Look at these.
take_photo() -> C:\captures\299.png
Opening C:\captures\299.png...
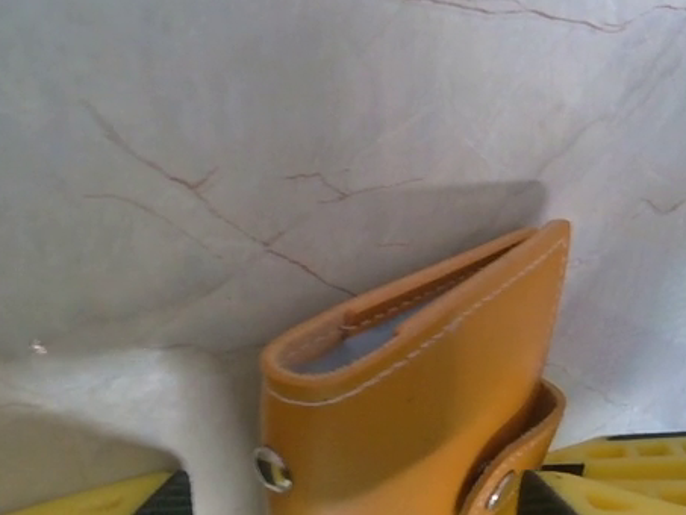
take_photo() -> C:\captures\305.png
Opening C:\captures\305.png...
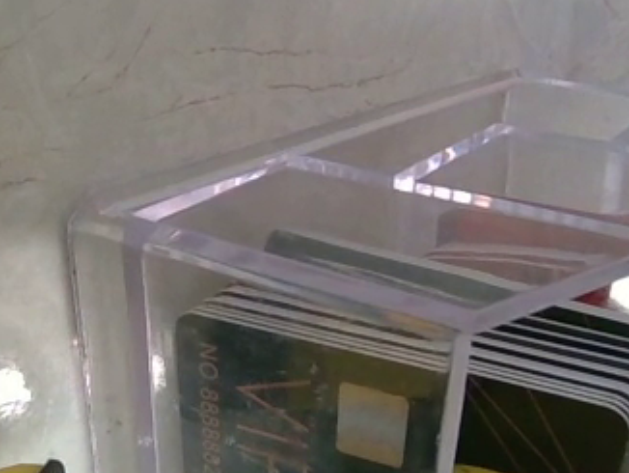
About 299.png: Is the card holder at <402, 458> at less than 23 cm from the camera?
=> Yes.
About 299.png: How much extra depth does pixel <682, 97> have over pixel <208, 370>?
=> 6.1 cm.
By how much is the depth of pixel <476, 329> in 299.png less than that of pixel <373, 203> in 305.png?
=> 3.1 cm.
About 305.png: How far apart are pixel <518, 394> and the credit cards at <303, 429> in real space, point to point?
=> 2.5 cm.
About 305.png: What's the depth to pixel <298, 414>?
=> 9.2 cm.
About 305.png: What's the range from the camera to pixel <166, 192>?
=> 10.1 cm.
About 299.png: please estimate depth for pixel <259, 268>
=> 8.5 cm.
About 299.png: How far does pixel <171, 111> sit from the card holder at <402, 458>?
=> 6.1 cm.
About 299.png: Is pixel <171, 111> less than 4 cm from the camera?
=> No.
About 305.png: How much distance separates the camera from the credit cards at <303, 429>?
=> 9.2 cm.
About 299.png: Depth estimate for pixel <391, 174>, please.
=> 9.5 cm.
